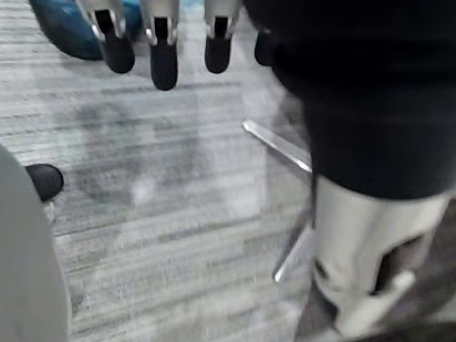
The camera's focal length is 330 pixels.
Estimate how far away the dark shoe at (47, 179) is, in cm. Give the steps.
Physical size ≈ 5.6 cm
Endpoints: (39, 163), (55, 195)
Size in the image = √((55 - 39)² + (195 - 163)²) = 36 px
Distance = focal length · physical size / size in the image = 330 · 5.6 / 36 = 51.3 cm
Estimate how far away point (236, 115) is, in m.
0.683
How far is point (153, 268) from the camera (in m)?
0.599
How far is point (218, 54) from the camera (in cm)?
16.5
